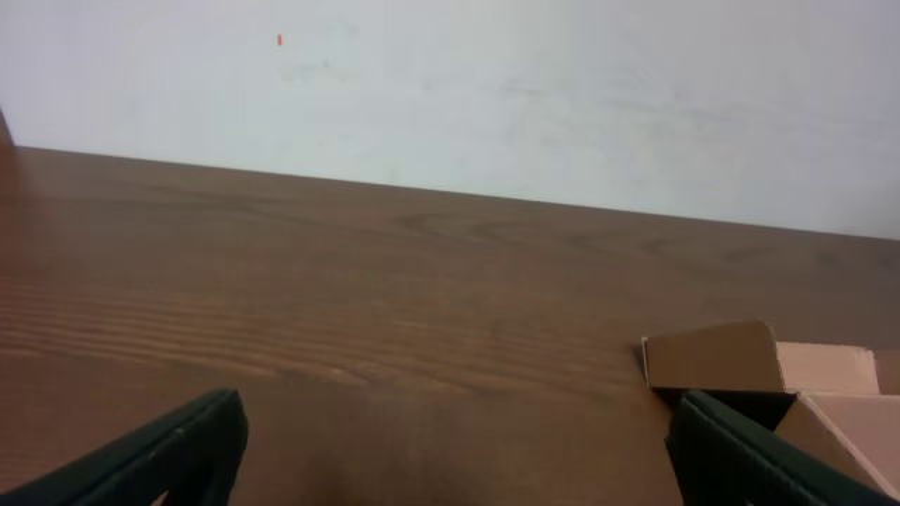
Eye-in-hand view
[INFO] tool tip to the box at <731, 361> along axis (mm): 140
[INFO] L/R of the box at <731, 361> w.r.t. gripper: right
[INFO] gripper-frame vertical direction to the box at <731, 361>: down
